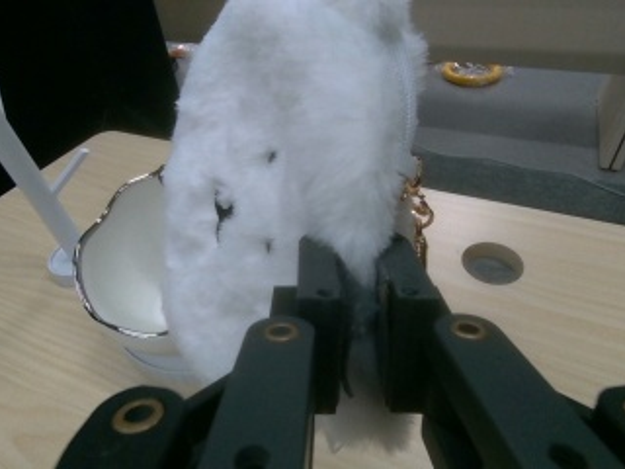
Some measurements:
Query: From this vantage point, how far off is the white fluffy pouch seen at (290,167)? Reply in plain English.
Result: It's 11.1 centimeters away.
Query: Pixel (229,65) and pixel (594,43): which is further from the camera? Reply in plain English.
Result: The farther one is pixel (594,43).
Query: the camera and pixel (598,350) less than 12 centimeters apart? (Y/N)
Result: N
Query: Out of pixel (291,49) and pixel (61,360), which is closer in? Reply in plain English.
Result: pixel (291,49)
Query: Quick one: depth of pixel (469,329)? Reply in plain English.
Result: Close to 7.1 centimeters.
